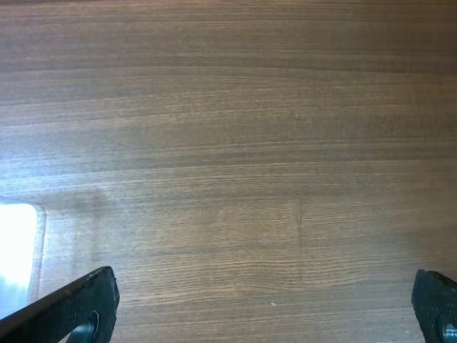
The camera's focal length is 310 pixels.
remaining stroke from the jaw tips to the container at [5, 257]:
19.1 cm.
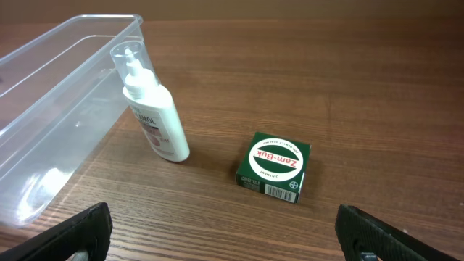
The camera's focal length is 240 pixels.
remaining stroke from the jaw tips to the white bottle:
13.6 cm.
